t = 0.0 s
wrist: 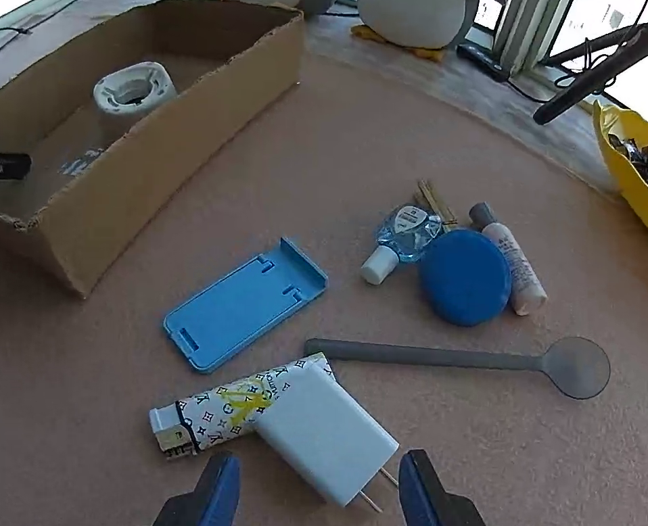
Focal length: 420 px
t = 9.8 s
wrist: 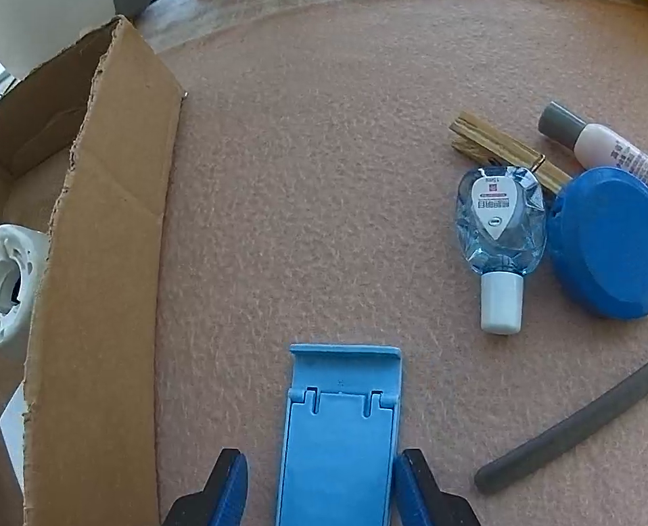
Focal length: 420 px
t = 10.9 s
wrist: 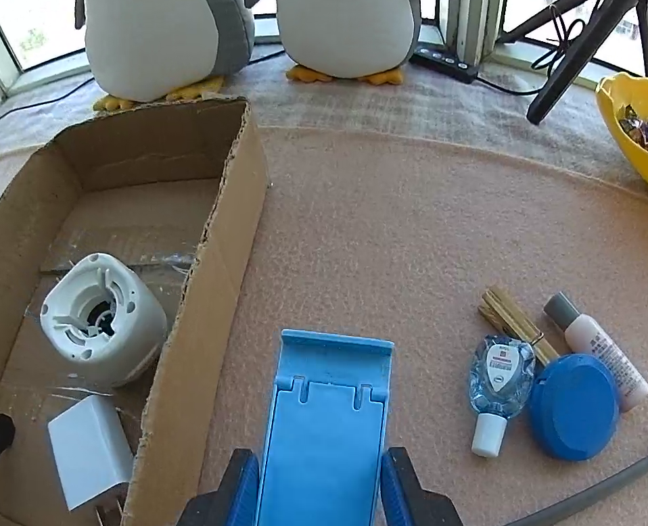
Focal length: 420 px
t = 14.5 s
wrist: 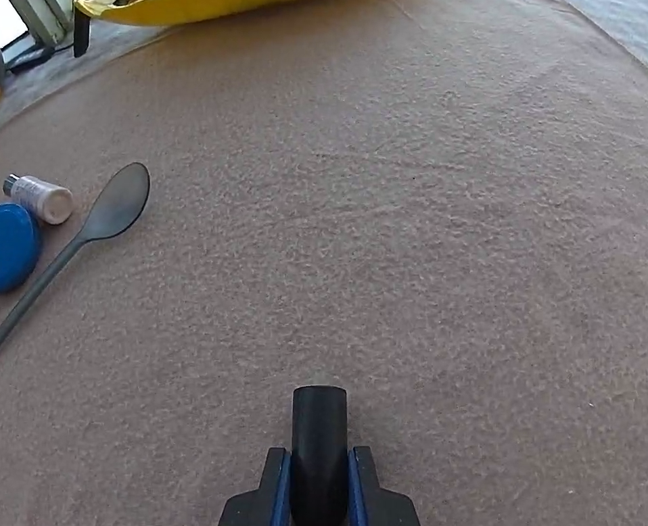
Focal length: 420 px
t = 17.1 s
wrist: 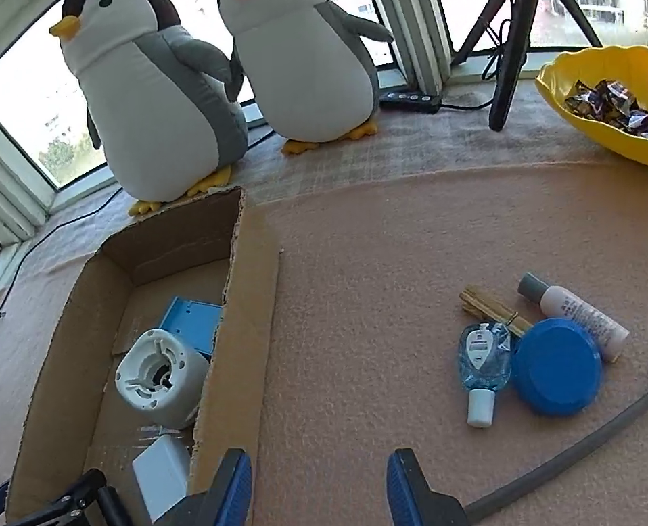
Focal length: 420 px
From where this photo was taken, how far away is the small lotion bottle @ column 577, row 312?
193 mm
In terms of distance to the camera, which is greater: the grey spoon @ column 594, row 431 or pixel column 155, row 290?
pixel column 155, row 290
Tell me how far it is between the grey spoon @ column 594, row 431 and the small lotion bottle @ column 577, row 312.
63 mm
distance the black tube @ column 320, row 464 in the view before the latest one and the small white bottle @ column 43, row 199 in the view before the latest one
185 mm
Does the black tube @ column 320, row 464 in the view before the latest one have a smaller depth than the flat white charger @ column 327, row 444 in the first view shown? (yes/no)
yes
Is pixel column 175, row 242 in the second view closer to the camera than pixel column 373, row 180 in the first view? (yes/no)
yes
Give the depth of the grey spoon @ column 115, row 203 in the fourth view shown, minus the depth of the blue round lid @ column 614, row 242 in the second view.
80 mm
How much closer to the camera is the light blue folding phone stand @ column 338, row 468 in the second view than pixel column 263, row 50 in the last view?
247 mm
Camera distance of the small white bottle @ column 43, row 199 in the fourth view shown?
178 mm
